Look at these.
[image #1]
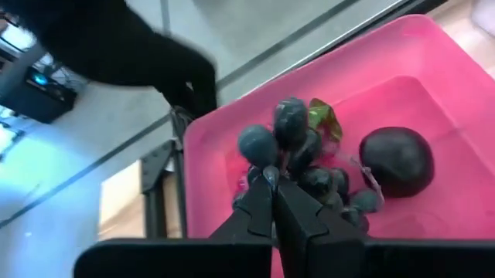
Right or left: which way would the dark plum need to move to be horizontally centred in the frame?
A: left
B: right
A
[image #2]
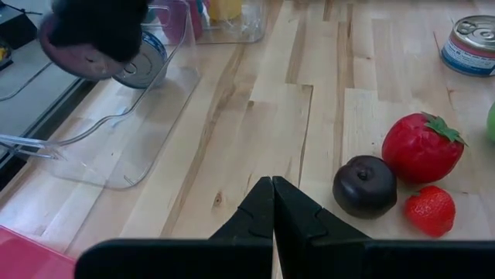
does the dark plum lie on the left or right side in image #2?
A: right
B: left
A
